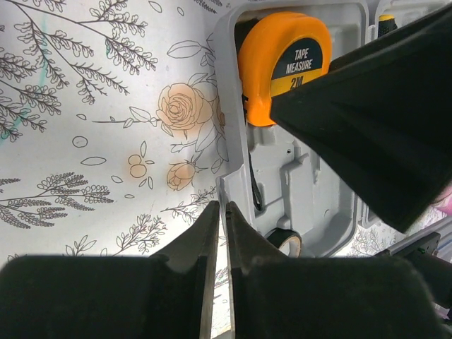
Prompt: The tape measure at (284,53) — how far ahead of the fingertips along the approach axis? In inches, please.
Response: 2.1 inches

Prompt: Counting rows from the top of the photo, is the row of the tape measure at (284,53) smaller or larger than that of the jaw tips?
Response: smaller

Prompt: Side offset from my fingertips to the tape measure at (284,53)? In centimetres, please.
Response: right by 3.3 centimetres

